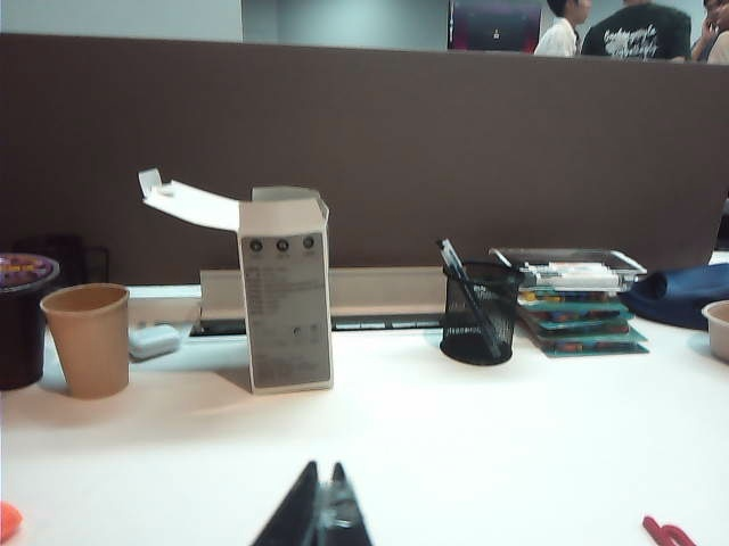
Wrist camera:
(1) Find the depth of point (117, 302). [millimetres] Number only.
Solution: 481
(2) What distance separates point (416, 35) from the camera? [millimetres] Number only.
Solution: 3317
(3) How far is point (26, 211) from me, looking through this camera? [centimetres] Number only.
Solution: 67
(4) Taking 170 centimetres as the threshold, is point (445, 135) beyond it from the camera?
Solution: no
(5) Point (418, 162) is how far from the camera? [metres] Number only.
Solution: 0.72
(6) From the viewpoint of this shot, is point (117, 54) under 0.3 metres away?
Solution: no
